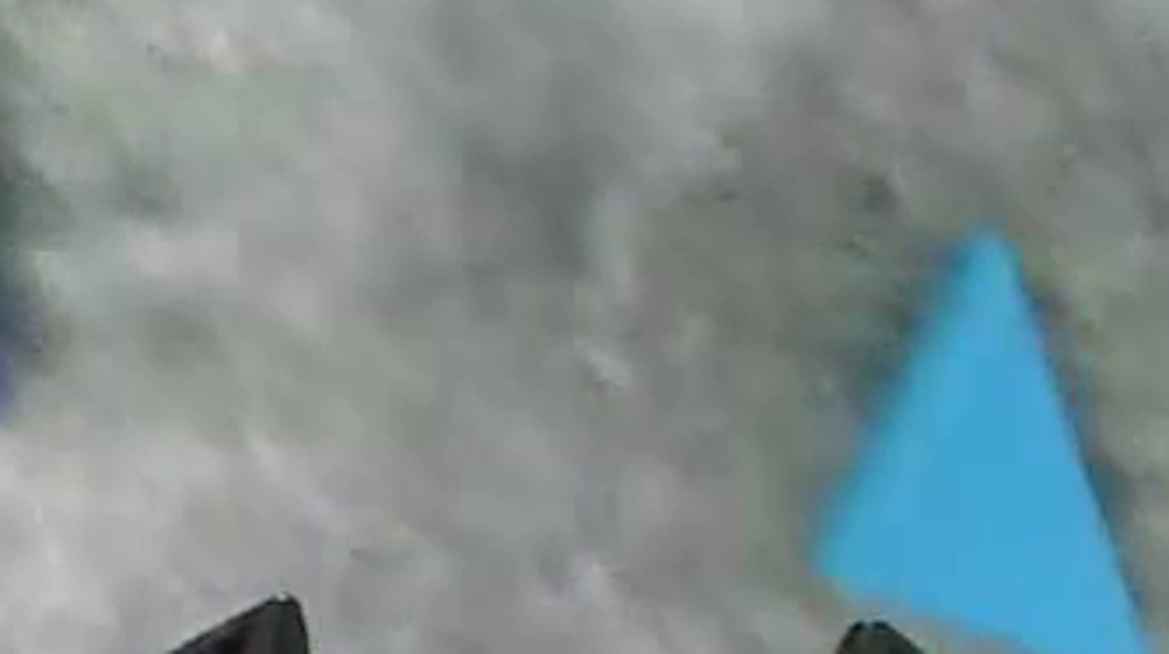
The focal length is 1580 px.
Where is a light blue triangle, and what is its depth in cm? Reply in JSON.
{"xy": [985, 491], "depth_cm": 14.2}
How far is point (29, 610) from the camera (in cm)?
15.3
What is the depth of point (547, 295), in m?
0.14
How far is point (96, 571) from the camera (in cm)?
15.2
